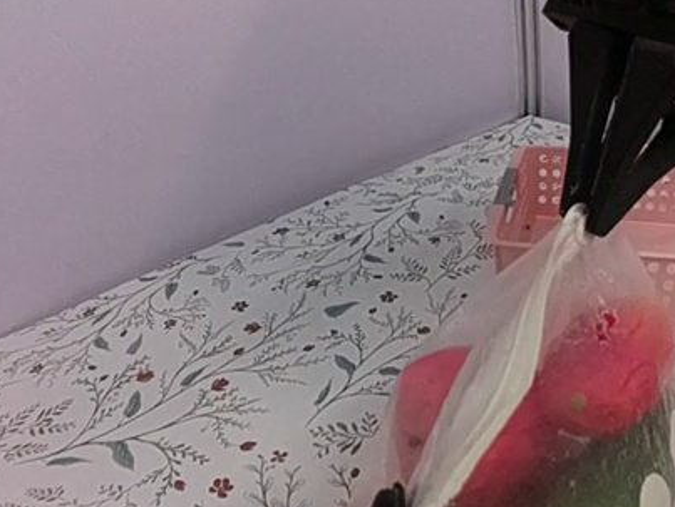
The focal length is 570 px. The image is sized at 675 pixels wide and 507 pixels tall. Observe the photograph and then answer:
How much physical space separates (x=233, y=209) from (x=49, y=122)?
0.245 m

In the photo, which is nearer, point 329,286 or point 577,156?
point 577,156

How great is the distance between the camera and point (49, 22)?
48.4 cm

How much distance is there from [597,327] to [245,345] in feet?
1.132

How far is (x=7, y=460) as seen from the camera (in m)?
0.396

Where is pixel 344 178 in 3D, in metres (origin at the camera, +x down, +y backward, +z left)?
(-0.101, -0.761, -0.009)

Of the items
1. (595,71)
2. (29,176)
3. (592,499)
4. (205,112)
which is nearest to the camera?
(592,499)

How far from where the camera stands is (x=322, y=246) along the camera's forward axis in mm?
619

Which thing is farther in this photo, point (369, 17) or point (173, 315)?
point (369, 17)

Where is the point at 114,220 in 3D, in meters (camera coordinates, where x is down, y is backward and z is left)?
(-0.034, -0.597, 0.245)

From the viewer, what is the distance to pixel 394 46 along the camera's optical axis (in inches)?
28.96

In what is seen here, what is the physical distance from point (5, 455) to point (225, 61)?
1.501ft

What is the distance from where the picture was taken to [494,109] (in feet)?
2.939

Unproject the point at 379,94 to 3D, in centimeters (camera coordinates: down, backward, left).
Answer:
(-21.5, -74.9, -5.5)

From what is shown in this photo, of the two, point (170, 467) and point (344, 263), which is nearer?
point (170, 467)

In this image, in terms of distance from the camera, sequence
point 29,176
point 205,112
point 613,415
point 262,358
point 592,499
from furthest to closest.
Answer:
point 205,112, point 29,176, point 262,358, point 613,415, point 592,499

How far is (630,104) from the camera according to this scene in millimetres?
182

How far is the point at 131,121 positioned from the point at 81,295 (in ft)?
0.654

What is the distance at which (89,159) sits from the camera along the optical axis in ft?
1.830

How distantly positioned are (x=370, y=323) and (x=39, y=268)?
35.9 centimetres

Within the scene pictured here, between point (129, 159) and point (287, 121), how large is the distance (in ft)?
0.655

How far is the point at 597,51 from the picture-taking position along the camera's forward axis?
19.1 cm

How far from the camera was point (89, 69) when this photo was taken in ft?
1.724
